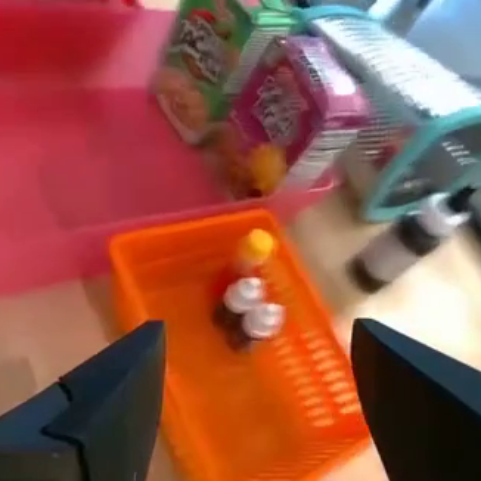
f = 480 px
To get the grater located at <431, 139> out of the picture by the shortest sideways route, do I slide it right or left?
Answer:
right
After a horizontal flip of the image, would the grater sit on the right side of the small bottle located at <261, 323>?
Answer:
no
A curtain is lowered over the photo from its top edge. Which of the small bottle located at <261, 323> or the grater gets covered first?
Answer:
the grater
